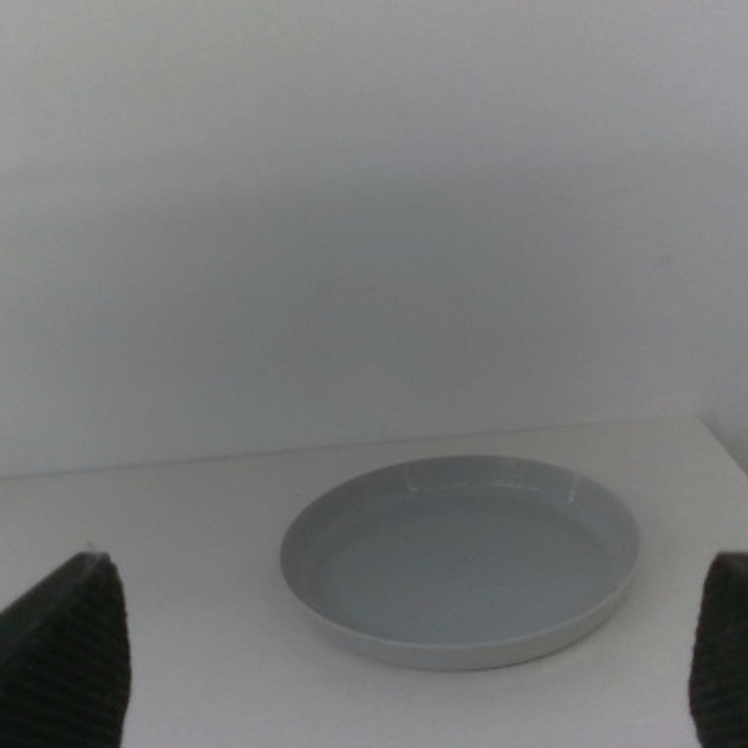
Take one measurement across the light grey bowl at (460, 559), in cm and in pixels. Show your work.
Actual size ~ 18.1 cm
Edge pixels: (283, 574), (636, 552)
Size in the image = sqrt((636 - 283)**2 + (574 - 552)**2) = 354 px
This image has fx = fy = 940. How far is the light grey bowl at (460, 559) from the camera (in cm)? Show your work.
Depth = focal length * actual size / size in the image = 940 * 18.1 / 354 = 48.1 cm
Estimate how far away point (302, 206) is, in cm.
59.7
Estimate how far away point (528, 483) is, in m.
0.553
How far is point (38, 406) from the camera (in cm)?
64.9
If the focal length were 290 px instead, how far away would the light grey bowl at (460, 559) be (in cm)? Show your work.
Depth = focal length * actual size / size in the image = 290 * 18.1 / 354 = 14.8 cm
